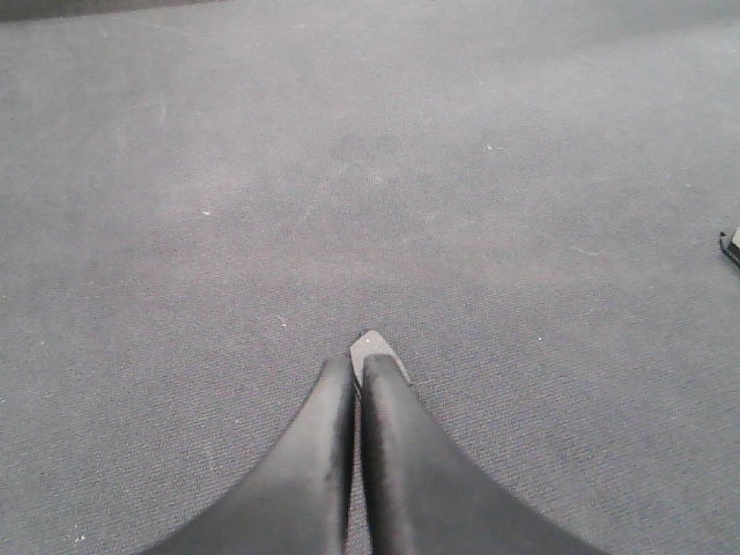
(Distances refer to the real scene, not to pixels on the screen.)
Point (x=650, y=149) and point (x=679, y=237): distance? Reply in plain English.
Point (x=650, y=149) and point (x=679, y=237) are 12.0 cm apart.
From where this photo was taken, how far away is point (x=650, y=149)? Reply in plain English.
The camera is separated from point (x=650, y=149) by 54.7 cm.
Given 3 cm, is point (x=428, y=504) nearer the camera than that?
No
From this vantage point, how far off is point (x=187, y=97)? Reply in plain English.
The range from the camera to point (x=187, y=97) is 60.6 cm.
What is the Euclidean distance between point (x=163, y=30) and point (x=187, y=97)? Reply in plain English.
The real-world distance between point (x=163, y=30) and point (x=187, y=97) is approximately 16.5 cm.
What's the camera's distance to point (x=672, y=124)? Reply in plain English.
Measured from the camera, point (x=672, y=124) is 57.7 cm away.
